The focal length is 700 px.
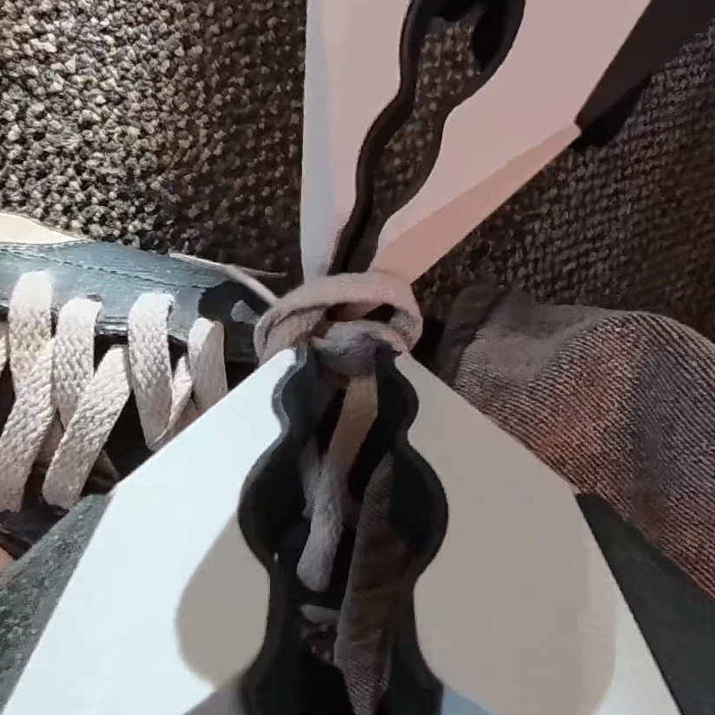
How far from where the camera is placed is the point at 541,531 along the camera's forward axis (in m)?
0.088

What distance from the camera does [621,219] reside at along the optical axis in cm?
37.9

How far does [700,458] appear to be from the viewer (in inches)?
4.85

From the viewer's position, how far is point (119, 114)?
0.254 m

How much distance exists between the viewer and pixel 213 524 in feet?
0.291

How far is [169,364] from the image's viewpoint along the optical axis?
157 mm

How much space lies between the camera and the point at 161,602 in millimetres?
76

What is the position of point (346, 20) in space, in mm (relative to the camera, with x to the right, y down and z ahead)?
(-2, -64, 145)

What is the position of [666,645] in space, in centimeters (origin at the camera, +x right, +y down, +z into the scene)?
(3.3, 3.2, 7.2)

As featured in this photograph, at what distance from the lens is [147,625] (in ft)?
0.242

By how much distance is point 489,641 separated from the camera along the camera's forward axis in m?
0.072
